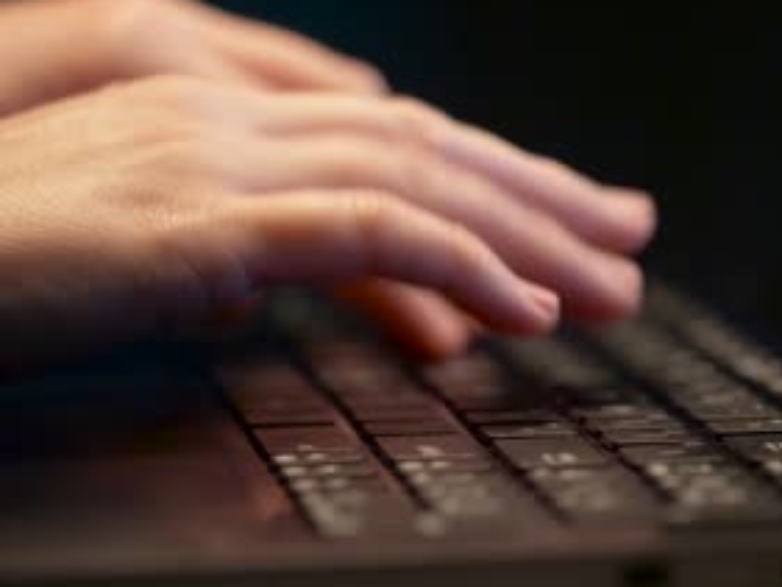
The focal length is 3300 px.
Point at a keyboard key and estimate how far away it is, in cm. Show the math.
Position in the image: (599, 496)
Endpoints: (535, 482), (658, 507)
Apparent size = √((658 − 535)² + (507 − 482)²) = 126 px
Real size ≈ 1.7 cm
Distance = focal length × real size / apparent size = 3300 × 1.7 / 126 = 44.5 cm
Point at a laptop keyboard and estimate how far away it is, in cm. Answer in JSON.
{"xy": [571, 435], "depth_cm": 49.9}
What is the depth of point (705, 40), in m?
0.73
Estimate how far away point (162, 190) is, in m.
0.51
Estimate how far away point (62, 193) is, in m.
0.50
